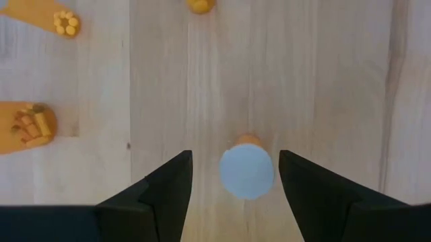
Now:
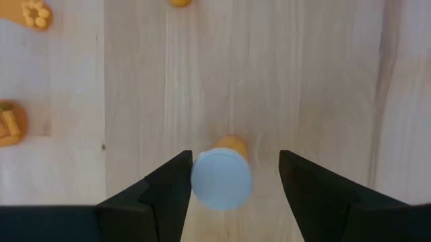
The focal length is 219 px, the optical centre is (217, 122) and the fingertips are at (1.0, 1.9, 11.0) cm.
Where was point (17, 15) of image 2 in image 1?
[48, 24]
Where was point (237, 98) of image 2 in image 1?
[255, 98]
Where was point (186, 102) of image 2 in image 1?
[207, 103]
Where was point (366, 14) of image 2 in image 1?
[374, 17]
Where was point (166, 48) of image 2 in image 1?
[188, 52]
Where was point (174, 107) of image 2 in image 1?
[196, 107]
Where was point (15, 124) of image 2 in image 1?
[46, 125]
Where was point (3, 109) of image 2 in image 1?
[35, 112]
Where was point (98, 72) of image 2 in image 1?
[125, 76]
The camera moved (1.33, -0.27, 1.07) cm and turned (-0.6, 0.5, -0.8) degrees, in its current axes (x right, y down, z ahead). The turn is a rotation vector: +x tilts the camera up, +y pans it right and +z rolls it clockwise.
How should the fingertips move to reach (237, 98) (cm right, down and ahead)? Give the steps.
Match in image 1: (255, 98)
Lens distortion: small
With the camera's turn undone = (255, 98) rotated by (0.6, -0.5, 0.8) degrees = (253, 96)
Shift in x = 253 - 237 = 16 px
Pixels from centre = 253 - 217 = 36 px
Depth = (focal length * move right - pixels from centre * move ahead) / shift = (219 * 1.33 - 36 * 1.07) / 16 = (291.27 - 38.52) / 16 = 252.75 / 16 = 15.8 cm
Right of the camera = (x - centre x) * depth / focal length = (237 - 217) * 15.8 / 219 = 1.4 cm
Down from the camera = (y - centre y) * depth / focal length = (98 - 122) * 15.8 / 219 = -1.7 cm
From the fingertips = (right, down, depth) - fingertips = (1.4, -1.7, 15.8) - (1.0, 1.9, 11.0) = (0.4, -3.6, 4.8) cm
Would the fingertips close on that exact spot? no
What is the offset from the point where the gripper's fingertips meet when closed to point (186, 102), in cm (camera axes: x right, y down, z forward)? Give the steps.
Match in image 1: (207, 103)
Lens distortion: small
With the camera's turn undone = (207, 103) rotated by (0.6, -0.5, 0.8) degrees = (205, 101)
Shift in x = 205 - 186 = 19 px
Pixels from centre = 205 - 217 = -12 px
Depth = (focal length * move right - pixels from centre * move ahead) / shift = (219 * 1.33 - (-12) * 1.07) / 19 = (291.27 - (-12.84)) / 19 = 304.11 / 19 = 16.0 cm
Right of the camera = (x - centre x) * depth / focal length = (186 - 217) * 16.0 / 219 = -2.3 cm
Down from the camera = (y - centre y) * depth / focal length = (102 - 122) * 16.0 / 219 = -1.5 cm
From the fingertips = (right, down, depth) - fingertips = (-2.3, -1.5, 16.0) - (1.0, 1.9, 11.0) = (-3.3, -3.4, 5.0) cm
Would the fingertips close on that exact spot? no
